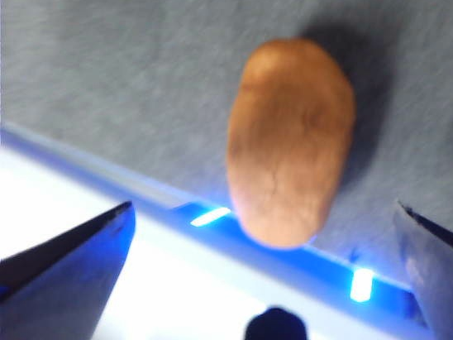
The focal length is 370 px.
**Question:** How far into the scene is the potato, counting from the camera?
[A] 10 centimeters
[B] 24 centimeters
[C] 15 centimeters
[D] 6 centimeters
**Answer:** [C]

**Question:** Would the jaws have to travel up or down in the wrist-cam image to be aimed directly at the potato?
[A] up
[B] down
**Answer:** [A]

